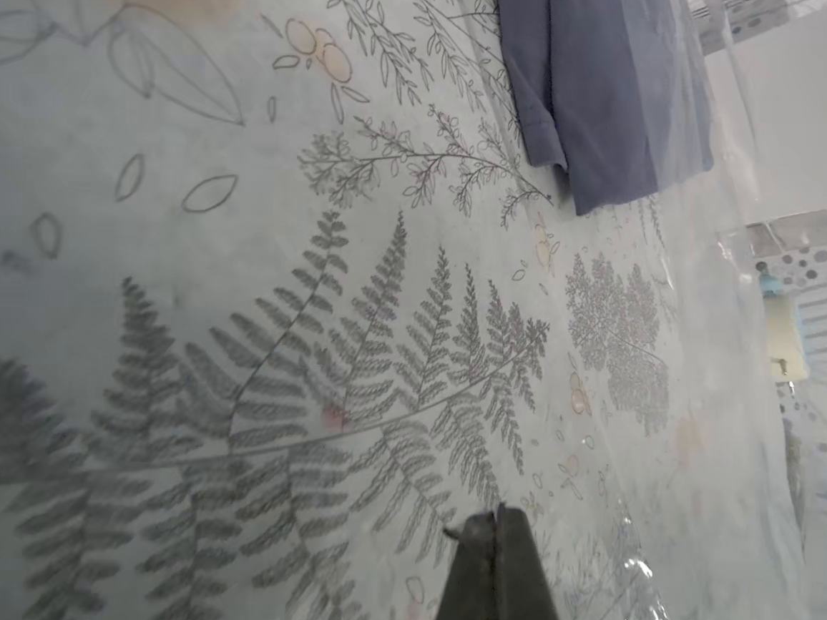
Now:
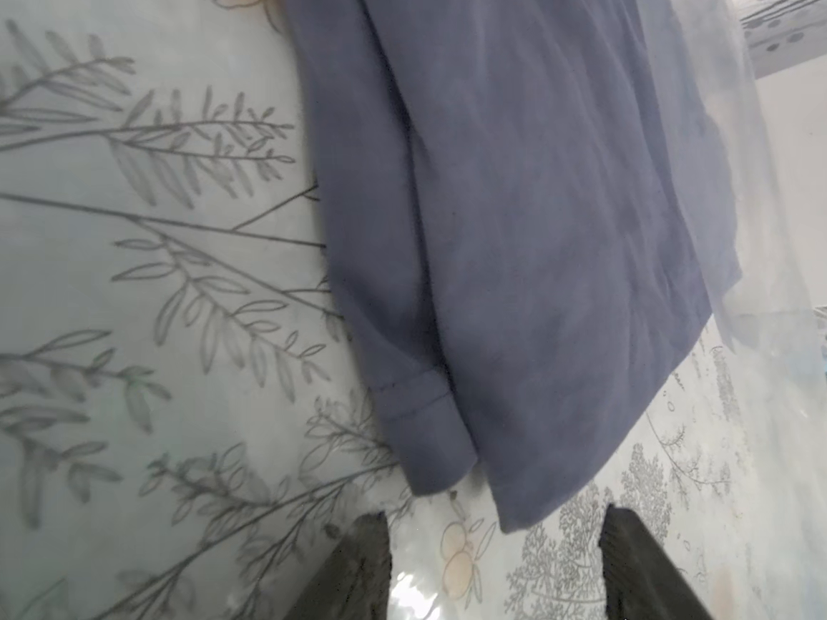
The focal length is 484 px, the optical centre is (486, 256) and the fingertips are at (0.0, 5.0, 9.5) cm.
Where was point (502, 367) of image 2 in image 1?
[583, 116]
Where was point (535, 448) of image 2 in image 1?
[599, 163]
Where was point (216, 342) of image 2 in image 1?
[446, 66]
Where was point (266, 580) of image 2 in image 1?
[468, 187]
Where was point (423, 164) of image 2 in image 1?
out of view
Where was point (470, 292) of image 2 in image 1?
[570, 67]
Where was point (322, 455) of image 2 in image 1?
[484, 146]
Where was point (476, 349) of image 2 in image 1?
[571, 102]
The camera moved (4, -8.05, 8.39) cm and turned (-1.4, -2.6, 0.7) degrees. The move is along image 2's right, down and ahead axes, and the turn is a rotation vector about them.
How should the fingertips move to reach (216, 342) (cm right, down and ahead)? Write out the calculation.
Same point in image 1: (446, 66)
Lens distortion: small, but non-square pixels can throw off triangulation
Depth: about 8.4 cm
Right of the camera = (x - centre x) * depth / focal length = (216 - 486) * 8.4 / 484 = -4.7 cm
Down from the camera = (y - centre y) * depth / focal length = (342 - 256) * 8.4 / 484 = 1.5 cm
From the fingertips = (right, down, depth) - fingertips = (-4.7, 1.5, 8.4) - (0.0, 5.0, 9.5) = (-4.7, -3.5, -1.1) cm
If I closed now, would that point be between the fingertips? no
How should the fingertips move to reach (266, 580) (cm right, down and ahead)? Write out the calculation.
Same point in image 1: (468, 187)
Lens distortion: small
With the camera's turn undone = (468, 187) rotated by (1.4, 2.6, -0.7) degrees = (489, 175)
Parallax in y = 175 - 580 = -405 px
Pixels from centre = 175 - 256 = -81 px
Depth = (focal length * move down - pixels from centre * move ahead) / parallax = (484 * (-8.05) - (-81) * 8.39) / (-405) = (-3896.2 - (-679.59)) / (-405) = -3216.61 / (-405) = 7.9 cm
Right of the camera: about -3.6 cm
Down from the camera: about 5.0 cm
From the fingertips = (right, down, depth) - fingertips = (-3.6, 5.0, 7.9) - (0.0, 5.0, 9.5) = (-3.6, 0.0, -1.6) cm
If I closed now, would that point be between the fingertips? maybe
